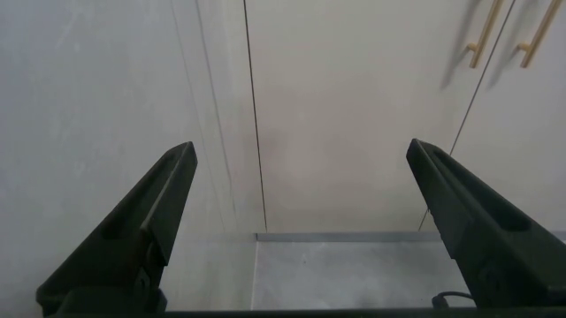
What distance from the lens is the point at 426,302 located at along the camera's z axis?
0.725 m

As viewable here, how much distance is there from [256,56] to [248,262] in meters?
0.488

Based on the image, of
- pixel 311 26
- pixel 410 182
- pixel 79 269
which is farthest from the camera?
pixel 410 182

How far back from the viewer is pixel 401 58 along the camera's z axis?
1.533ft

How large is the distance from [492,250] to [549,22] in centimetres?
54.4

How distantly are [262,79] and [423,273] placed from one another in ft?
2.224

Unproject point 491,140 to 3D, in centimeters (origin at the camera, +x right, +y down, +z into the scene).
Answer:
(42.5, -4.5, 57.4)

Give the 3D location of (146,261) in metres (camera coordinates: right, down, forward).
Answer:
(-0.037, 0.027, 0.078)

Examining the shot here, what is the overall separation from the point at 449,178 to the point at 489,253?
28 millimetres

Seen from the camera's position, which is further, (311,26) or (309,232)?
(309,232)

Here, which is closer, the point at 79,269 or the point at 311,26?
the point at 79,269

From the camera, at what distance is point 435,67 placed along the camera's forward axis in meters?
0.479

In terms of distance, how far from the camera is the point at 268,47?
448mm

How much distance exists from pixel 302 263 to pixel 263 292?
134 millimetres

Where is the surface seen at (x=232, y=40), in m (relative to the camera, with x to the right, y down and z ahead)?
(-0.079, -0.194, 0.456)

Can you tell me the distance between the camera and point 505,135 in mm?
567

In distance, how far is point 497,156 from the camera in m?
0.600

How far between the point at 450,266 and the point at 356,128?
0.539 meters

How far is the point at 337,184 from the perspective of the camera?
2.178 feet

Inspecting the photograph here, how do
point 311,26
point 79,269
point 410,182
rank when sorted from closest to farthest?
point 79,269 < point 311,26 < point 410,182

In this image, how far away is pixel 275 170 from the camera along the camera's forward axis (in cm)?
63.2

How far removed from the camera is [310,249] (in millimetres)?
840

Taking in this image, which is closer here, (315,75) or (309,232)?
(315,75)
